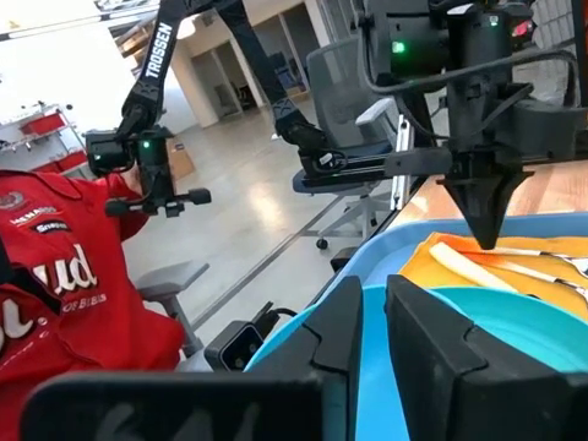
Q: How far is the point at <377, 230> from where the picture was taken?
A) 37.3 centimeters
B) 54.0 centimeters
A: B) 54.0 centimeters
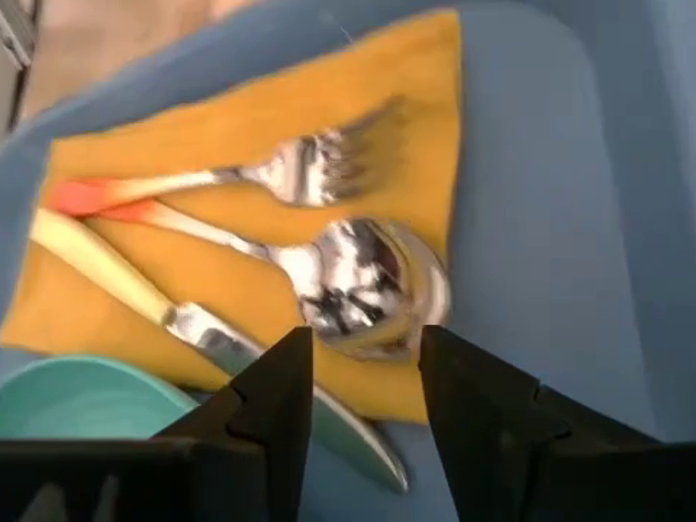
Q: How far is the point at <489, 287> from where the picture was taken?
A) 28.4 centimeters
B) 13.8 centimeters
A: B) 13.8 centimeters
